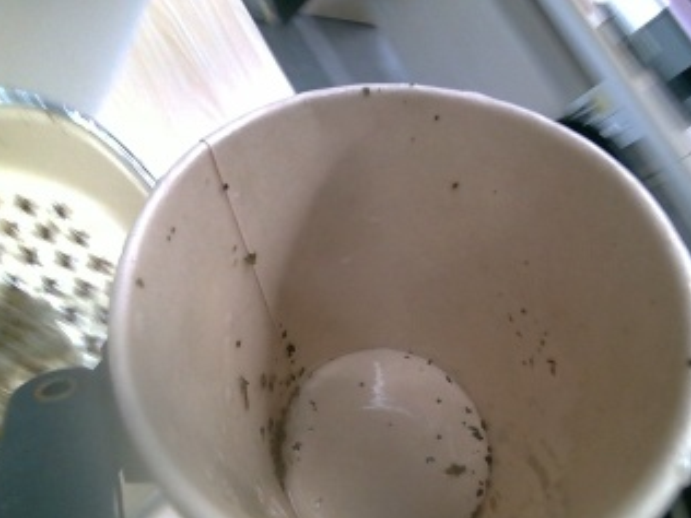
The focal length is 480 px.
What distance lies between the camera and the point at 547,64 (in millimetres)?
1375

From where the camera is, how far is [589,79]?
4.328 feet

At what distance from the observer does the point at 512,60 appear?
1432 millimetres

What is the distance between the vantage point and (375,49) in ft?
6.807

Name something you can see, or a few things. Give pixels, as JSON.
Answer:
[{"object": "cup", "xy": [412, 315]}]

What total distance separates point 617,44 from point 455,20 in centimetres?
46.8

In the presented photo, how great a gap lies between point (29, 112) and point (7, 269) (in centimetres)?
5.5

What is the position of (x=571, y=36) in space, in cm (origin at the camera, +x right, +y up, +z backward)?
(61.8, 61.1, -131.7)

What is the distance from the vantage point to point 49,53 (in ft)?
0.678

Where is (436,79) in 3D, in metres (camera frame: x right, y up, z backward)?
(0.304, 0.605, -1.612)

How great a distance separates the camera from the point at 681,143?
1.301 m

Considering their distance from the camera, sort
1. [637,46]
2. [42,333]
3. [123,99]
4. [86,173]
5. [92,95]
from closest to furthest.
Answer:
[42,333], [86,173], [92,95], [123,99], [637,46]

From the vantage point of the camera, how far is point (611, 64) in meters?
1.275

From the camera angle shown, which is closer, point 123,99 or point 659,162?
point 123,99

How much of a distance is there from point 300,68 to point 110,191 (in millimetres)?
1651

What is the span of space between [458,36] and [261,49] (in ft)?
4.060

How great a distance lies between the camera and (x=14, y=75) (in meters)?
0.206

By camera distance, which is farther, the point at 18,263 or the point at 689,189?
the point at 689,189
